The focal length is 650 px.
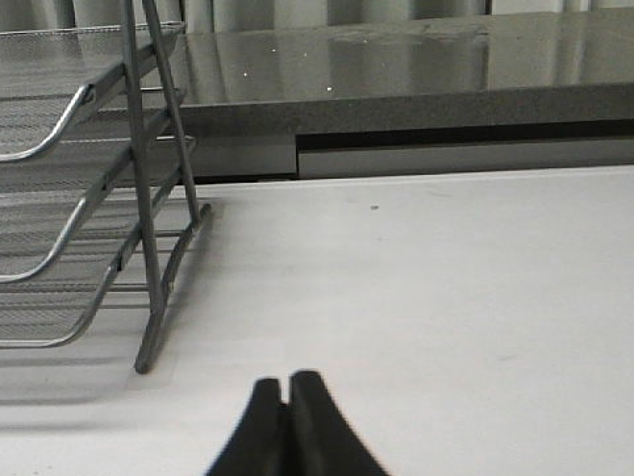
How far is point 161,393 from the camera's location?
41.8 centimetres

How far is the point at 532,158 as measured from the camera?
76.3 centimetres

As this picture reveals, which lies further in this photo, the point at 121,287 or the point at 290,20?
the point at 290,20

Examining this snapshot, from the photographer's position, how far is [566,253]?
0.57 m

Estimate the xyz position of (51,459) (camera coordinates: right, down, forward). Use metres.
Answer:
(-0.153, 0.128, 0.368)

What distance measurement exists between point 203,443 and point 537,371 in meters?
0.22

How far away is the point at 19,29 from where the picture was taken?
4.347 ft

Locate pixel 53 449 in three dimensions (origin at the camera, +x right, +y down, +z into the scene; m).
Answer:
(-0.156, 0.125, 0.376)

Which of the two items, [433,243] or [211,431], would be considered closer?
[211,431]

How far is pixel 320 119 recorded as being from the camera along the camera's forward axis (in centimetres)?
72.7

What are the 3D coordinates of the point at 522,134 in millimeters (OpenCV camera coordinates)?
(230, -116, 747)

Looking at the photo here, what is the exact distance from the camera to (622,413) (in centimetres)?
39.0

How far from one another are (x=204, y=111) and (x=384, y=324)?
365 mm

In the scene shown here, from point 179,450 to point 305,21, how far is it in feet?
3.55

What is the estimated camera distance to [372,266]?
564 millimetres

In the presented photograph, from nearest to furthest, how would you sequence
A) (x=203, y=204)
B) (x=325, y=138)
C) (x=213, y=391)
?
(x=213, y=391), (x=203, y=204), (x=325, y=138)

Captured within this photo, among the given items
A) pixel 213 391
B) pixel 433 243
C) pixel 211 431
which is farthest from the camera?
pixel 433 243

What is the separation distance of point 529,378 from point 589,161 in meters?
0.42

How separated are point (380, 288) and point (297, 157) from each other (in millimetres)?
276

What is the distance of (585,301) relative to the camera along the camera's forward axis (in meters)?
0.50

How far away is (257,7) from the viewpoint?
1312mm

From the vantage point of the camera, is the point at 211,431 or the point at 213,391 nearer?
the point at 211,431

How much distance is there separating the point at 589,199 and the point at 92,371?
50.5 centimetres
